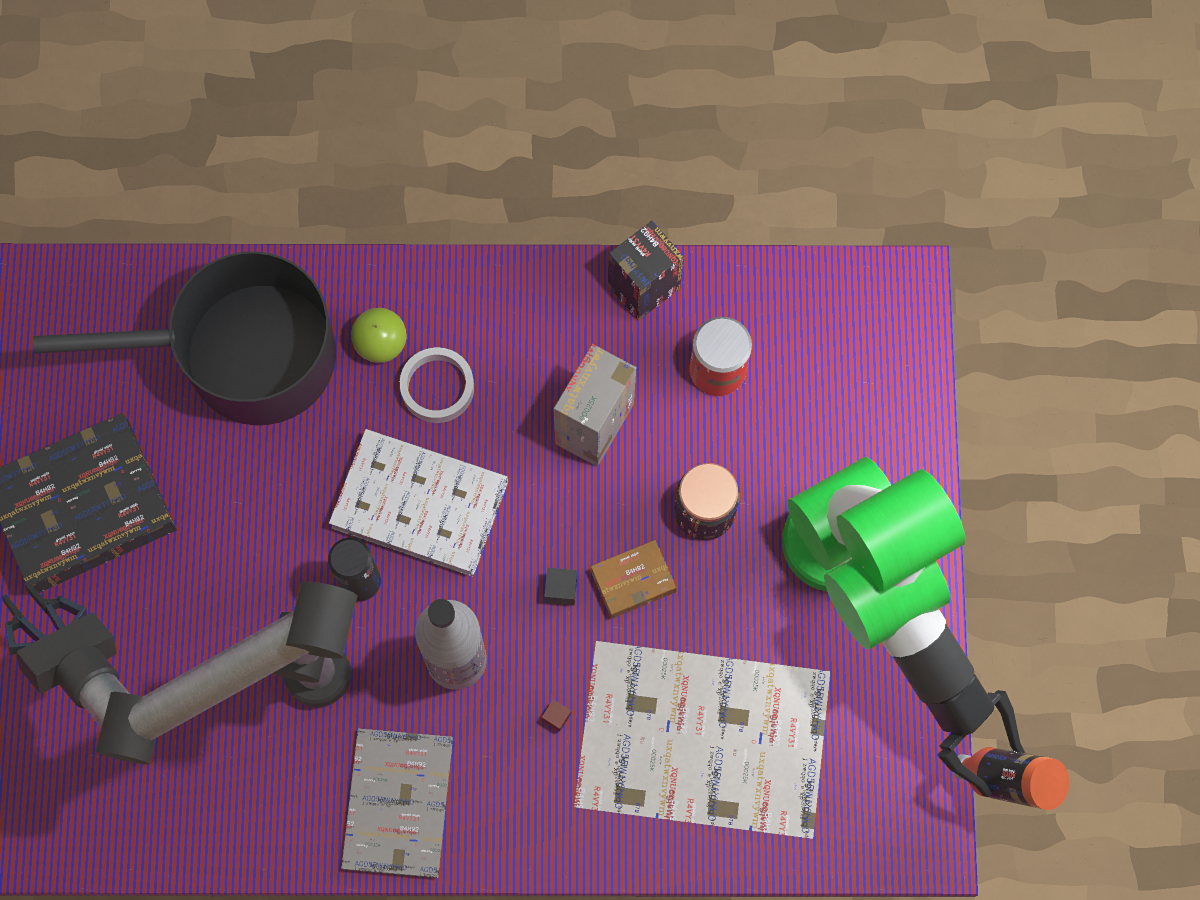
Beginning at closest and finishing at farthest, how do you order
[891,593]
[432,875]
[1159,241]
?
[891,593]
[432,875]
[1159,241]

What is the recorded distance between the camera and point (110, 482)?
2.77m

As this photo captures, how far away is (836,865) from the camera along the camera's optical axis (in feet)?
8.82

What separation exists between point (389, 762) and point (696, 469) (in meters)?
0.53

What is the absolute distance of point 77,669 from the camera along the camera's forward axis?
2.49 m

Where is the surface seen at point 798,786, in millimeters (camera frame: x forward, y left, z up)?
(2713, -246, -417)

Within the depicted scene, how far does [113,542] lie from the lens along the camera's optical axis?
274.5cm

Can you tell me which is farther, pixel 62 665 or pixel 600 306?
pixel 600 306

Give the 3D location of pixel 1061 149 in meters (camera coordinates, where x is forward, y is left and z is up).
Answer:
(3.812, -0.804, 0.523)

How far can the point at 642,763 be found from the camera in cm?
272.0

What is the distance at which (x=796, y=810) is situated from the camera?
270.5 centimetres

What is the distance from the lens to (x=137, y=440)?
9.271 feet

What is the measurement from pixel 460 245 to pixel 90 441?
545 mm

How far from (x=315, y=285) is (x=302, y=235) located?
101.9cm

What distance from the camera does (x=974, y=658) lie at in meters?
3.57

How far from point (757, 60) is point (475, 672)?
1.57 meters

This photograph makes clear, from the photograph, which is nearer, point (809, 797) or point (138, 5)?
point (809, 797)

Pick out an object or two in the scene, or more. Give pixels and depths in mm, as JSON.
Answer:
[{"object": "book", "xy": [397, 803], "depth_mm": 2693}]
